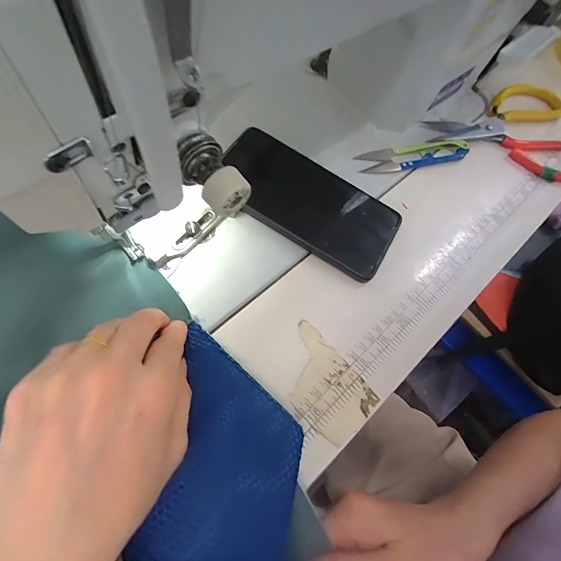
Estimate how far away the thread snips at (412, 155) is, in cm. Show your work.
Endpoints: (356, 159), (467, 143)
Actual size: about 11.4 cm
Apparent size = sqrt((467 - 356)^2 + (159 - 143)^2) = 112 px
Focal length: about 340 px
Depth = focal length * actual size / apparent size = 340 * 11.4 / 112 = 34.6 cm
